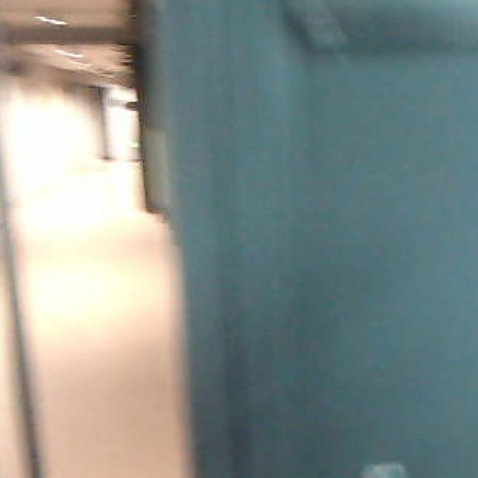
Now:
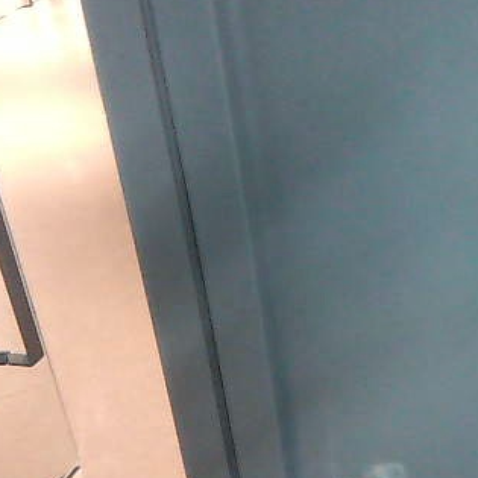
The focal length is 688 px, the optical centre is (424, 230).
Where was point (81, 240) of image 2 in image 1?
[100, 413]
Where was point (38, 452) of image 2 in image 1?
out of view
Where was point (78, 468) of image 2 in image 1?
out of view
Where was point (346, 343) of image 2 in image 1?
out of view
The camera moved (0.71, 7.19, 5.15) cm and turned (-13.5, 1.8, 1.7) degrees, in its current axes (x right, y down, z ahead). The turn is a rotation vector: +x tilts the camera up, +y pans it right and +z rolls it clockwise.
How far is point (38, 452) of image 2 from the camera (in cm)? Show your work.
Same point in image 1: out of view, so can't triangulate
Estimated depth ≈ 176.6 cm
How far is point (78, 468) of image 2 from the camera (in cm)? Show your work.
Same point in image 1: out of view, so can't triangulate
Estimated depth ≈ 171.8 cm
